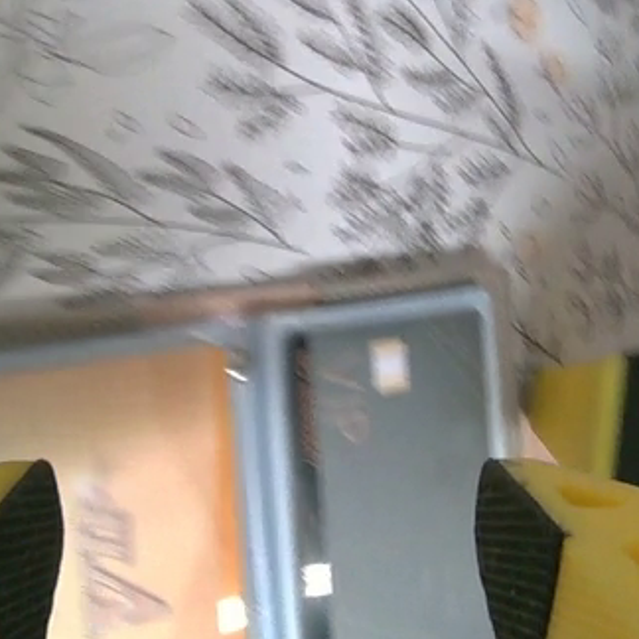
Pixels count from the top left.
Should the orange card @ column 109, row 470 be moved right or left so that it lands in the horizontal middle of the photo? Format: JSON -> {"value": "right"}
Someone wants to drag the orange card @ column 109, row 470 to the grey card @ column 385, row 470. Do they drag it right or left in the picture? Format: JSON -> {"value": "right"}
